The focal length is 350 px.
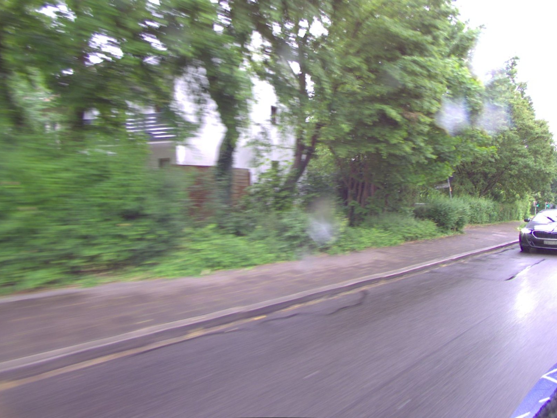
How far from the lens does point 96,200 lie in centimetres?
526

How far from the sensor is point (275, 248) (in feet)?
26.5

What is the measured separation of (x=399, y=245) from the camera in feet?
37.8

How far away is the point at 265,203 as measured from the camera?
463 inches

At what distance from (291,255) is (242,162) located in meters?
8.49

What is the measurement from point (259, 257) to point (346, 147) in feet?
11.9

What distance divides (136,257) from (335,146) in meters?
5.50

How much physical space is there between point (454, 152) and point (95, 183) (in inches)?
512

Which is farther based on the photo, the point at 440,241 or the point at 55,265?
the point at 440,241

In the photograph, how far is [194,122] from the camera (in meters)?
6.97

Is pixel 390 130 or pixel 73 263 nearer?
pixel 73 263

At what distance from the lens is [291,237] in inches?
331

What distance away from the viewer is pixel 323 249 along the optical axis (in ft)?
31.0

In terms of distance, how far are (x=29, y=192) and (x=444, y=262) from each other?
934cm

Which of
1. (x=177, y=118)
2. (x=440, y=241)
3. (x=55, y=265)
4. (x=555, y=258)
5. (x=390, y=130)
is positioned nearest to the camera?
(x=55, y=265)

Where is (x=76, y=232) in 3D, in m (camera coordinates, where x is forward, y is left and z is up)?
(5.17, 3.03, -0.34)

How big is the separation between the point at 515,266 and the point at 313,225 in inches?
207

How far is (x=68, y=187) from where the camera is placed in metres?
5.08

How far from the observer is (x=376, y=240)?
37.0ft

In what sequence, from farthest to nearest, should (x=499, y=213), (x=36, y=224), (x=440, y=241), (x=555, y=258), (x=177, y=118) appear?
1. (x=499, y=213)
2. (x=440, y=241)
3. (x=555, y=258)
4. (x=177, y=118)
5. (x=36, y=224)

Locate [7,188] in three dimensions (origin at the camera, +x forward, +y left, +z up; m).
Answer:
(4.53, 3.58, 0.25)

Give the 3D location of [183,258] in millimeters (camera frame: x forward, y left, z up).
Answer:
(6512, 1793, -893)

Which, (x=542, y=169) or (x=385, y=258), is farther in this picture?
(x=542, y=169)
